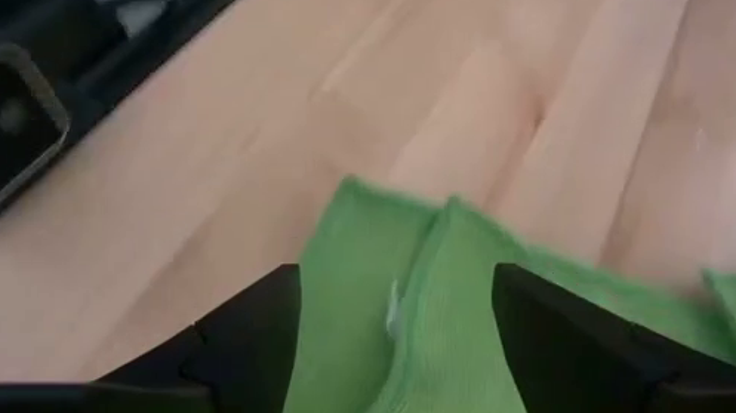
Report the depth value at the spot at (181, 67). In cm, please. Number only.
20.1
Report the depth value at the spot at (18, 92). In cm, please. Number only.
14.0
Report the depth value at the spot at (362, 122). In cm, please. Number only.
20.6
